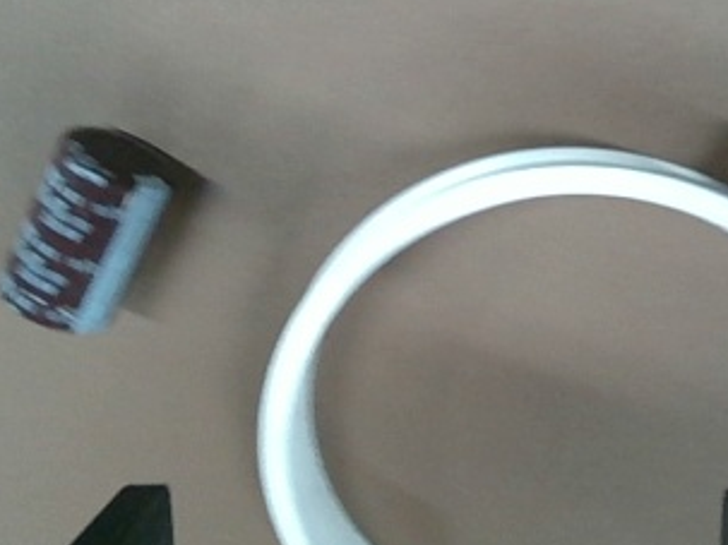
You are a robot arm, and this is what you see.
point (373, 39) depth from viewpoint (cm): 23.8
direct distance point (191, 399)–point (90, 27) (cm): 10.9
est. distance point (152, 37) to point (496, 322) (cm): 11.9
